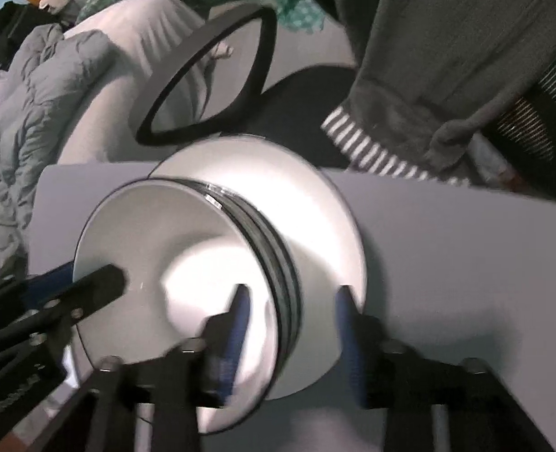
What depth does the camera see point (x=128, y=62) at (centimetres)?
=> around 62.6 cm
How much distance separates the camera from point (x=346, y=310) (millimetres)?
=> around 103 mm
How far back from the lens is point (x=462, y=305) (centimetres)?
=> around 16.0 cm
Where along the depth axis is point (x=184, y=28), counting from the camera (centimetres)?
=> around 78.0 cm
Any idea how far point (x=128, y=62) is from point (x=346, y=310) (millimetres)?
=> around 865 mm
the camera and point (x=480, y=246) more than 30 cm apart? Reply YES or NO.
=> NO
